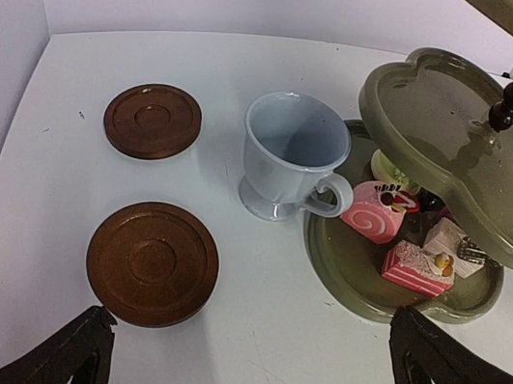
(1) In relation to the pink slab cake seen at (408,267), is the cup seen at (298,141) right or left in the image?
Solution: left
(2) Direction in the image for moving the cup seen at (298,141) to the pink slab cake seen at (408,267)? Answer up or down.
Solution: down
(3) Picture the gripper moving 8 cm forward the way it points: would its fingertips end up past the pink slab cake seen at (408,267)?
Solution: no
